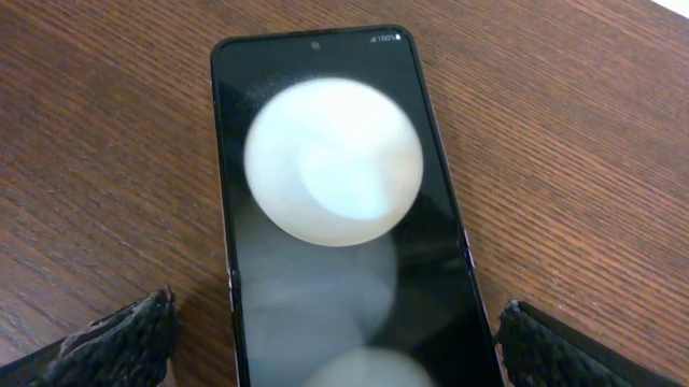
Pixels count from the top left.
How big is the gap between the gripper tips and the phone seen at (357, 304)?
0.3 inches
